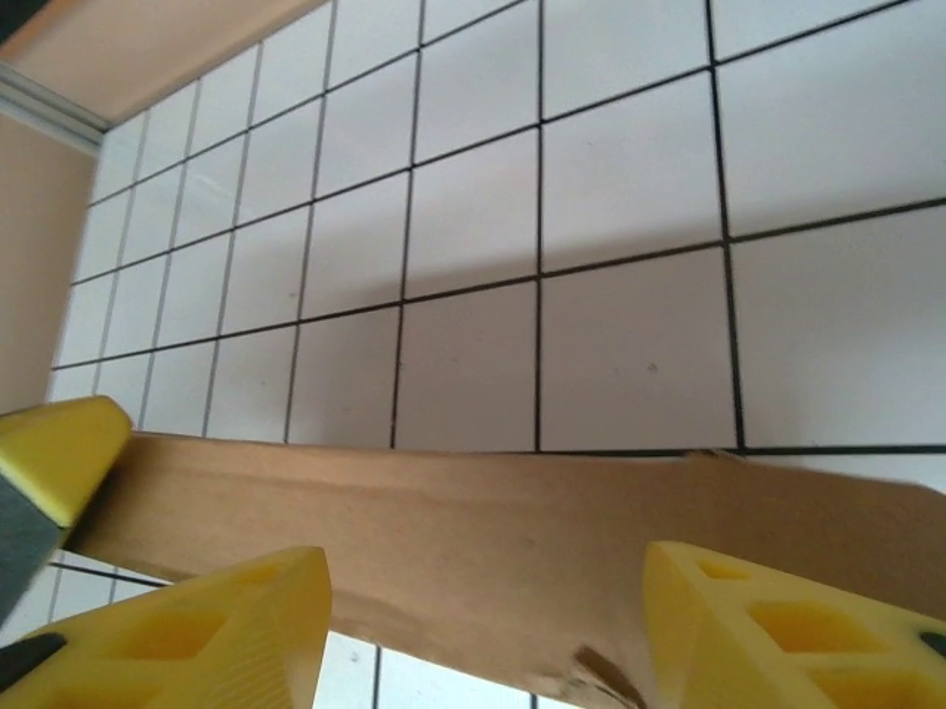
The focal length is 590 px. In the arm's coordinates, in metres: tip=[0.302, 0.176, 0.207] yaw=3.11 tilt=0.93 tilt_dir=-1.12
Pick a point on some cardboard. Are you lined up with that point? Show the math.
Cardboard: at (494, 567)
Going straight down, the gripper lands at: (580, 569)
Offset right in the image ≈ -0.021 m
Offset up in the image ≈ 0.000 m
Image right, in the arm's axes = (cos(yaw), sin(yaw)) = (cos(3.11), sin(3.11)) = (-1.000, 0.032)
Image up, in the arm's axes = (-sin(yaw), cos(yaw)) = (-0.032, -1.000)
Move = offset right × image right + offset up × image up = -0.021 × (-1.000, 0.032) + 0.000 × (-0.032, -1.000) = (0.021, -0.001) m
Goal = tip + move = (0.302, 0.176) + (0.021, -0.001) = (0.323, 0.175) m
Distance to move = √(0.021² + (-0.001)²) = 0.021 m
Lined up (within 0.02 m)? 0.021 ≥ 0.02, so no
